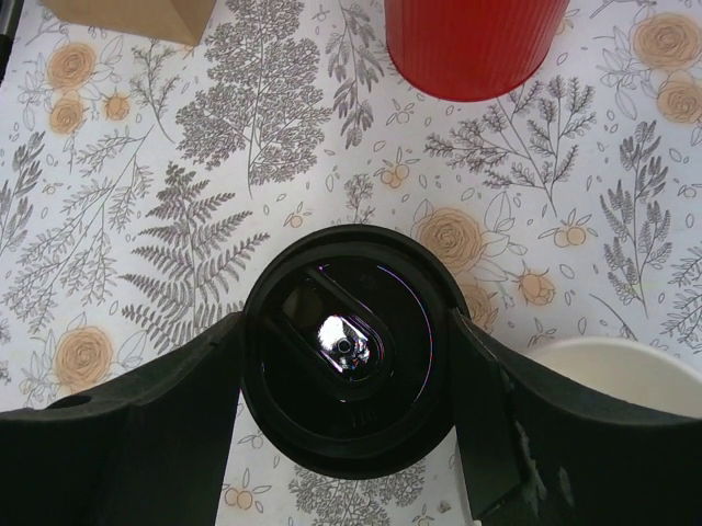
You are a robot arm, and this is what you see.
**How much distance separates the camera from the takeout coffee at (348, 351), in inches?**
5.8

